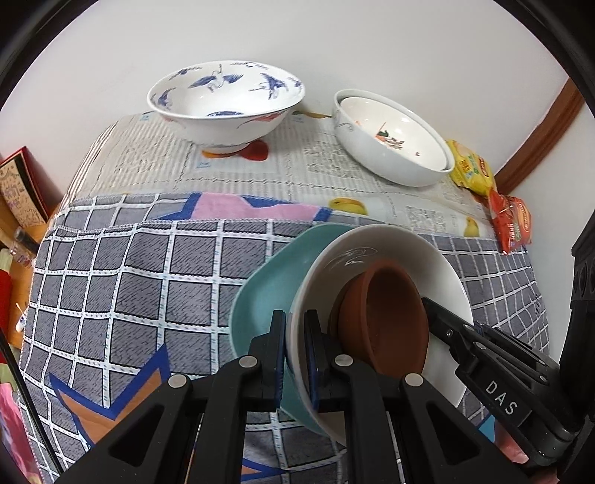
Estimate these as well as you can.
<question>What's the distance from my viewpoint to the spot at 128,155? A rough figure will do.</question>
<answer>22cm</answer>
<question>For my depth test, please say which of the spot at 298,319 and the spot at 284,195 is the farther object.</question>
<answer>the spot at 284,195</answer>
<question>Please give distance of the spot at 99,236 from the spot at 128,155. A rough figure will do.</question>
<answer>13cm</answer>
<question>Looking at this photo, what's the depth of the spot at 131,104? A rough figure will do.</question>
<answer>24cm</answer>
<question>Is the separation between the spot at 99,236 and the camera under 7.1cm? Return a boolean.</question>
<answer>false</answer>
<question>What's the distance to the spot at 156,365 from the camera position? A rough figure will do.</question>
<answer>13cm</answer>
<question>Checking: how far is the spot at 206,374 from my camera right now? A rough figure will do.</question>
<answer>15cm</answer>
